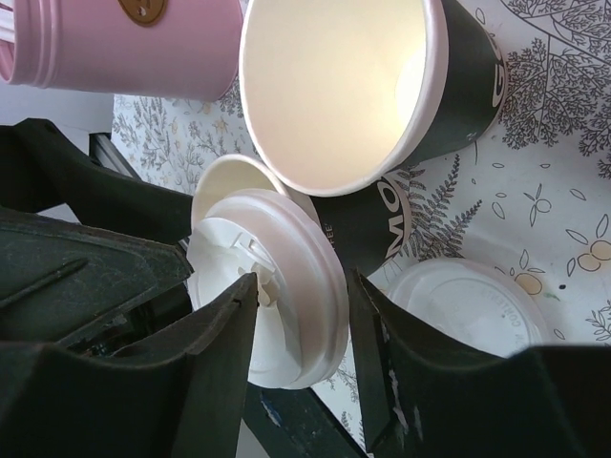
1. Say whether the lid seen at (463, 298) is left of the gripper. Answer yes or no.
No.
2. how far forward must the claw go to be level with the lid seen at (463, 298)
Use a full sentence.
The approach-axis offset between the TCP and the lid seen at (463, 298) is 0.025 m.
